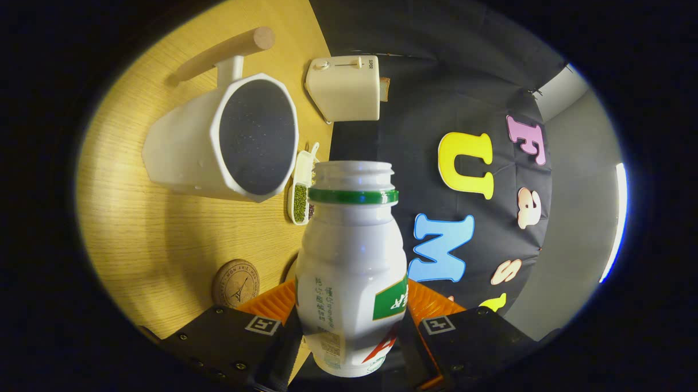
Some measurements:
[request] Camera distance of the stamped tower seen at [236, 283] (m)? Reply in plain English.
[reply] Measured from the camera, the stamped tower seen at [236, 283] is 0.201 m away.
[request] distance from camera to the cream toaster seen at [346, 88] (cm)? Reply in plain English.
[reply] From where the picture was taken, the cream toaster seen at [346, 88] is about 39.4 cm away.
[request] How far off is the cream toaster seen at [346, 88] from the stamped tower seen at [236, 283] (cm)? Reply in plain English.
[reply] The stamped tower seen at [236, 283] and the cream toaster seen at [346, 88] are 50.4 cm apart.
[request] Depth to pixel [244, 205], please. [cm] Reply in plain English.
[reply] The depth of pixel [244, 205] is 25.0 cm.
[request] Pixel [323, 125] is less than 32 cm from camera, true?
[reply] No.
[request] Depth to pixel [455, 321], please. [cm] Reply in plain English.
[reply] Looking through the camera, pixel [455, 321] is about 5.8 cm away.
